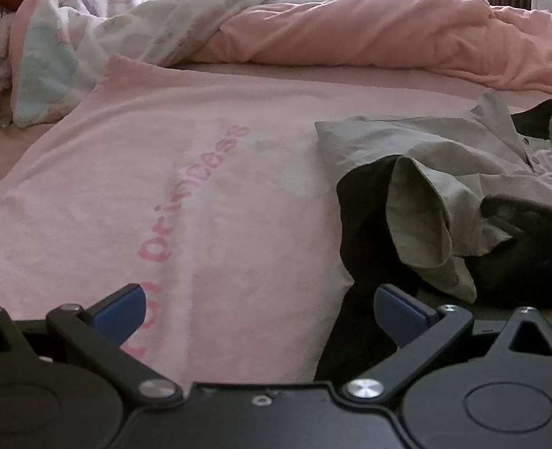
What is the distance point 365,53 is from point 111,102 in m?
0.46

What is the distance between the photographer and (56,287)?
0.27 meters

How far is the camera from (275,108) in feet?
1.56

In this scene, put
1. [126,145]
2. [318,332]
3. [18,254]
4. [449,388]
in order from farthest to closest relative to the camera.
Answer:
[126,145]
[18,254]
[318,332]
[449,388]

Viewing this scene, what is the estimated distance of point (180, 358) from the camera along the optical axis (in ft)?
0.73

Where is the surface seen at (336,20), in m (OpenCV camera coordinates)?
(0.113, -0.366, 0.566)

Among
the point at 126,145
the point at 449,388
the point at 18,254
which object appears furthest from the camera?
the point at 126,145

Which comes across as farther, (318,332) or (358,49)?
(358,49)

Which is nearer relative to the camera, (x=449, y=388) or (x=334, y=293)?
(x=449, y=388)

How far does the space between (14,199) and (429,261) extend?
1.450ft

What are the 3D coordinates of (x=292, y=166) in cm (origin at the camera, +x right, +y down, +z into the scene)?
(1.8, -6.2, 37.7)

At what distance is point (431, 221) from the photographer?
0.845 ft

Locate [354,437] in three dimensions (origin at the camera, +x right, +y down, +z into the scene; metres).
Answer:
(0.013, 0.035, 0.051)

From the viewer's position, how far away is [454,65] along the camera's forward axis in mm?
601

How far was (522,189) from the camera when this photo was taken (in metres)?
0.29

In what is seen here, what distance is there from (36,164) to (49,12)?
380 millimetres

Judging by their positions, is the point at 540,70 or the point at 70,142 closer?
the point at 70,142

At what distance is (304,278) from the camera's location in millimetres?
276

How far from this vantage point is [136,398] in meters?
0.06

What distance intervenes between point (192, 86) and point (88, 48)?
226 millimetres

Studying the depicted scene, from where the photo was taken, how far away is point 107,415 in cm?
5.1

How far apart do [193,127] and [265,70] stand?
9.81 inches

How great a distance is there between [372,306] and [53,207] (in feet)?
1.10
